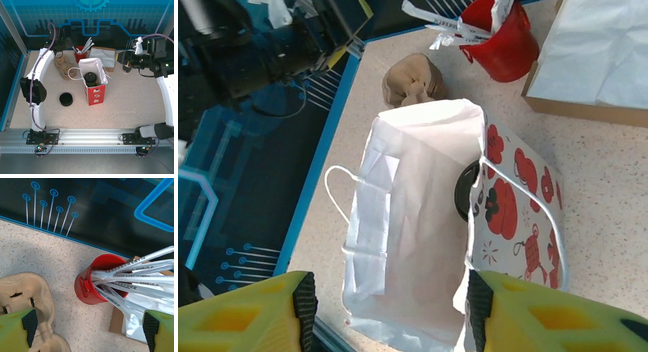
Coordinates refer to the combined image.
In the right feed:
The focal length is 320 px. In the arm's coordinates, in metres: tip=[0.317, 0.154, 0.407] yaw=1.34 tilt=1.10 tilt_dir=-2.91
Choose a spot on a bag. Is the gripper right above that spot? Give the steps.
Bag: at (410, 237)
Going straight down, the gripper lands at: (621, 315)
Error right in the picture ≈ -0.162 m
Error up in the picture ≈ 0.084 m
Picture right, in the arm's axes = (cos(yaw), sin(yaw)) = (cos(1.34), sin(1.34)) = (0.229, 0.973)
Picture up, in the arm's axes = (-sin(yaw), cos(yaw)) = (-0.973, 0.229)
Move = error right × picture right + error up × picture up = -0.162 × (0.229, 0.973) + 0.084 × (-0.973, 0.229) = (-0.119, -0.138) m
Target = tip + move = (0.317, 0.154) + (-0.119, -0.138) = (0.198, 0.016) m
Length of the move = √((-0.119)² + (-0.138)²) = 0.182 m
Lined up (within 0.02 m)? 0.182 ≥ 0.02, so no
